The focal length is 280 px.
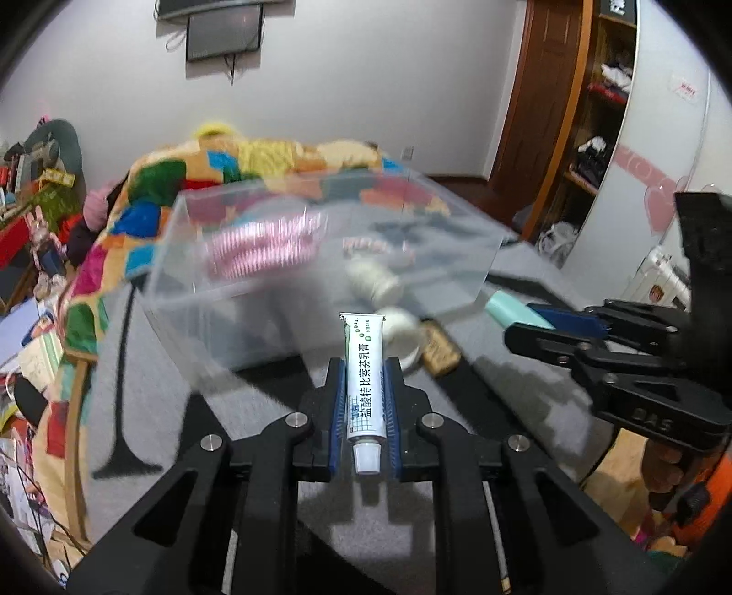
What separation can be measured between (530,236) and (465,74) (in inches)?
52.68

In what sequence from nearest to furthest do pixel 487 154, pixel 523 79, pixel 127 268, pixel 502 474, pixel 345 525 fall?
pixel 502 474 < pixel 345 525 < pixel 127 268 < pixel 523 79 < pixel 487 154

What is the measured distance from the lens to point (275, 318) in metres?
0.159

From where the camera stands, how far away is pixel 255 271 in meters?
0.135

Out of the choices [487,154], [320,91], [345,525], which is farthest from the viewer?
[487,154]

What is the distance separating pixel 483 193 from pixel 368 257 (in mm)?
2392

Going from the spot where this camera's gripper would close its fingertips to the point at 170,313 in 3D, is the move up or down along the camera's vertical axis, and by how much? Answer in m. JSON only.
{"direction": "up", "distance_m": 0.026}

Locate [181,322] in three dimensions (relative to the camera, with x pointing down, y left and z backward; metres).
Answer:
(0.014, 0.099, -0.127)

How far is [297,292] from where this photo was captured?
0.153 metres

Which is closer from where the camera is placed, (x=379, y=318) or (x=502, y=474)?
(x=502, y=474)

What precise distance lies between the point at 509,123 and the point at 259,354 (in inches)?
99.45

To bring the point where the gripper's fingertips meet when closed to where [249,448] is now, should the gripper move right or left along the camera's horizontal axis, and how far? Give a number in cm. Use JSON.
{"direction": "left", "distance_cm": 3.5}

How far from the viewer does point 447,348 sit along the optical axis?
0.192 meters

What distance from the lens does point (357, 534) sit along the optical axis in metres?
0.105

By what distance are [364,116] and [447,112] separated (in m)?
0.681

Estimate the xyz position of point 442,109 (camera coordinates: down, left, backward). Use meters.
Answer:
(-1.377, -0.561, -1.694)

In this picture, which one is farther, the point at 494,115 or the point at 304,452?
the point at 494,115

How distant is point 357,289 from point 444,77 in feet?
6.927

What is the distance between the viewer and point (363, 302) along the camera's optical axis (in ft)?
0.600

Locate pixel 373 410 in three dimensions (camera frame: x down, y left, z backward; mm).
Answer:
(49, -3, -114)

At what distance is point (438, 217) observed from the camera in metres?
0.280

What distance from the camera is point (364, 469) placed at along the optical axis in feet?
0.317

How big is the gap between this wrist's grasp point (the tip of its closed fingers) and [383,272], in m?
0.065

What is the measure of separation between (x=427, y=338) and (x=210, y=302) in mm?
145

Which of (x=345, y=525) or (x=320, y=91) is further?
(x=320, y=91)

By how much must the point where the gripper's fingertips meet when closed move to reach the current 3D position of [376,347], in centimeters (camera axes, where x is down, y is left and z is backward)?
(-1.0, -0.5, -0.2)

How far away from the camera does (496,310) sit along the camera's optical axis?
155mm
